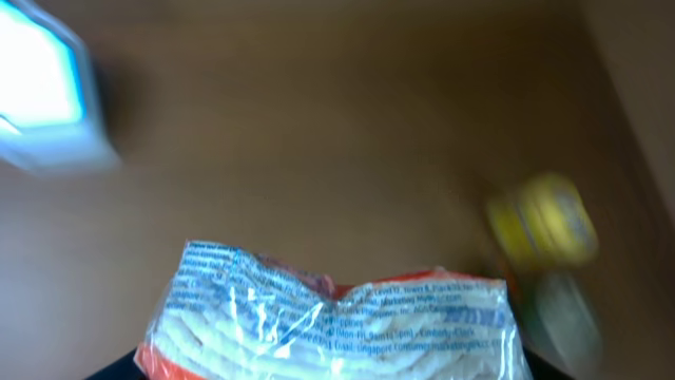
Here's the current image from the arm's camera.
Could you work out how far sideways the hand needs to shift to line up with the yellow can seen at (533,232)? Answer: 243 mm to the right
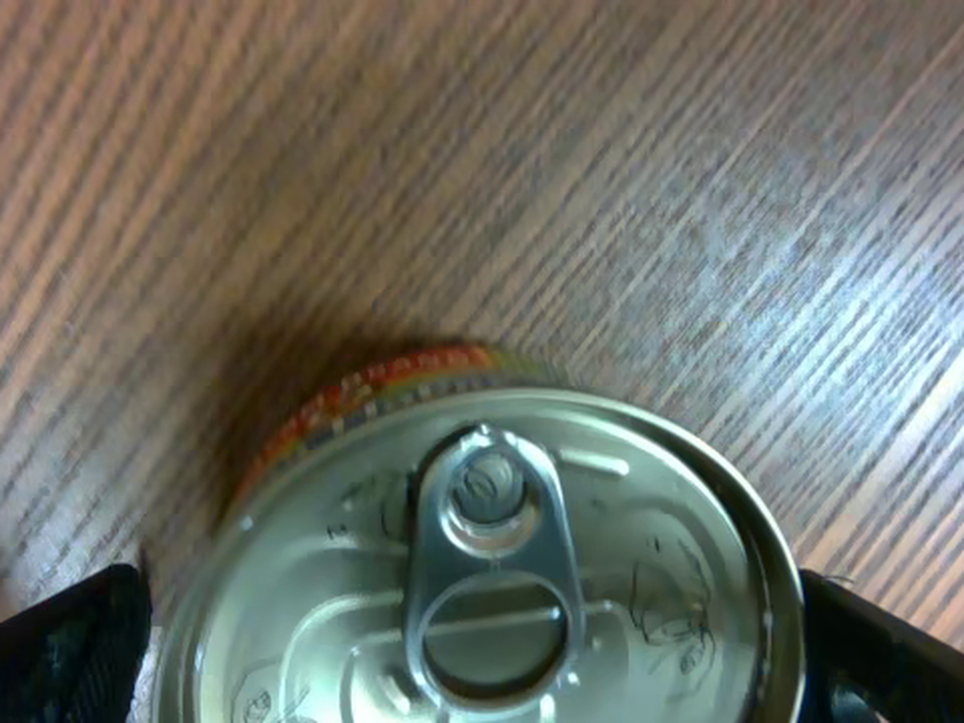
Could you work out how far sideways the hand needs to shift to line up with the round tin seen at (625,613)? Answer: 20 mm to the right
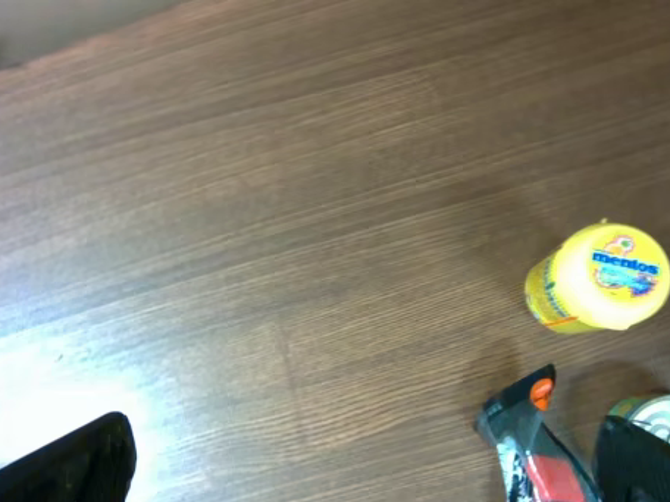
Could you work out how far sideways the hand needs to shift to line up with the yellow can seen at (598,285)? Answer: 120 mm to the right
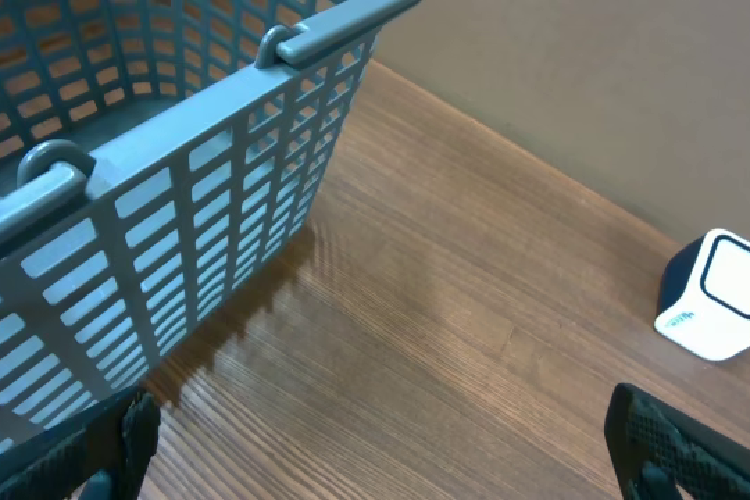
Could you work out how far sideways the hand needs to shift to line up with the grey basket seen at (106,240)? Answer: 109 mm to the left
